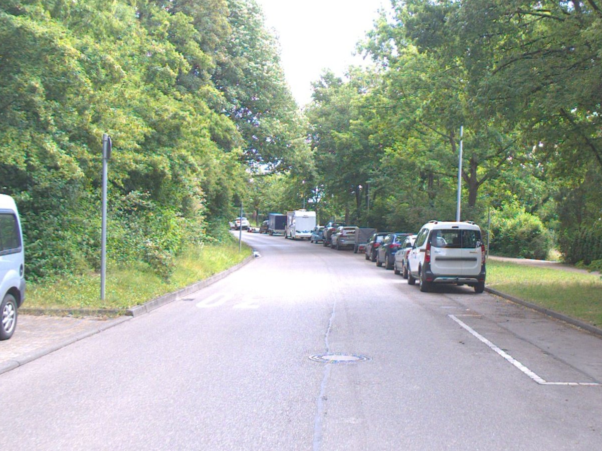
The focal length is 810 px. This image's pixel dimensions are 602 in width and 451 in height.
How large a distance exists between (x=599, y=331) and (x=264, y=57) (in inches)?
1569

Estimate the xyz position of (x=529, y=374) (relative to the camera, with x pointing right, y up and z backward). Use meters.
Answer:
(2.50, -1.56, -8.66)

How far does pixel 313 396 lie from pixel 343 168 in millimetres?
57594

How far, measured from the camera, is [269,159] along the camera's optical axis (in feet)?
180

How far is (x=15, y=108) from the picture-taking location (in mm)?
18027

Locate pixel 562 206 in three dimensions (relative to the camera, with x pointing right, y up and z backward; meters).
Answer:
(12.19, 0.87, -36.75)

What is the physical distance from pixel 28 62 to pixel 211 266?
12161 millimetres

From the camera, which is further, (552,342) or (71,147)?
(71,147)

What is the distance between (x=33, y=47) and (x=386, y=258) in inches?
812

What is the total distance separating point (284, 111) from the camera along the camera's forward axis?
53.4 metres

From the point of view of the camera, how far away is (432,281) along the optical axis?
69.8ft

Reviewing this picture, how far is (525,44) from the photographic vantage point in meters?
17.3

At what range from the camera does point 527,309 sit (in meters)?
16.4

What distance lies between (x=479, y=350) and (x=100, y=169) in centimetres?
988

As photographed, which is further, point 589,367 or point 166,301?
point 166,301

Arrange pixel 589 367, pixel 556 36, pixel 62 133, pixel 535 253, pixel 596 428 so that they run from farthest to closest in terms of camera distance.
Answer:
pixel 535 253 → pixel 62 133 → pixel 556 36 → pixel 589 367 → pixel 596 428

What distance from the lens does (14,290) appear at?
10.9m

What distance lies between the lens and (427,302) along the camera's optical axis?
1766 centimetres

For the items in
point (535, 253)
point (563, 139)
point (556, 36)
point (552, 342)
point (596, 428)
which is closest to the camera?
point (596, 428)

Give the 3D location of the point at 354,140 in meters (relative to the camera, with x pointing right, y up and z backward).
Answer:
(3.52, 5.30, -52.43)

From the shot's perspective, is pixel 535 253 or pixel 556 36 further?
pixel 535 253

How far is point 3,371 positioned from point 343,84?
198 feet

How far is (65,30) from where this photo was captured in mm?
17788
